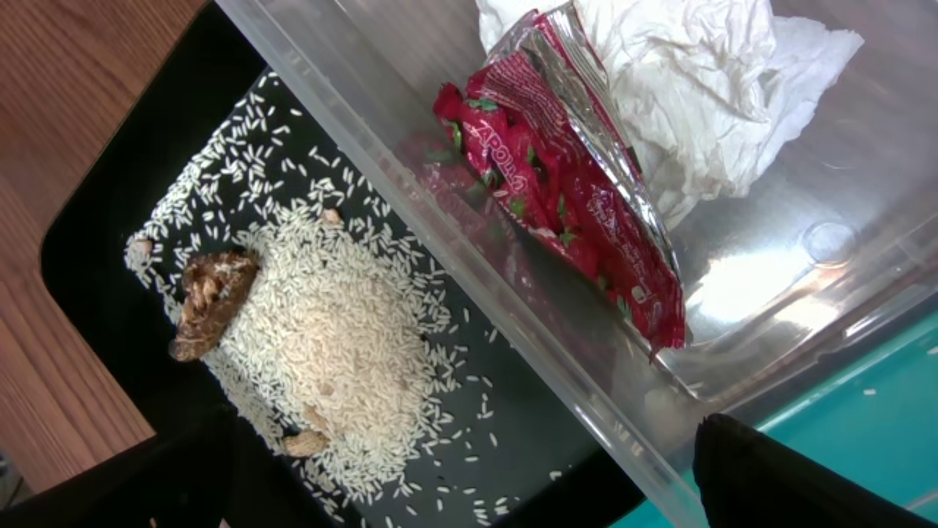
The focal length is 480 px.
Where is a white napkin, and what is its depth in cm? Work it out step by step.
Position in the image: (721, 68)
Edges: (621, 115), (832, 30)
Apparent span = sqrt((832 - 621)**2 + (115 - 30)**2) = 227 px
True span ~ 7.5 cm
Depth = focal length * true span / apparent span = 480 * 7.5 / 227 = 15.9 cm
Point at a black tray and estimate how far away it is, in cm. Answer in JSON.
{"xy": [213, 66], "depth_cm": 22.3}
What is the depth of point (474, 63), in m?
0.21
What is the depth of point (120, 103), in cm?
27.0
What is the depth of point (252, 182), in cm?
24.9
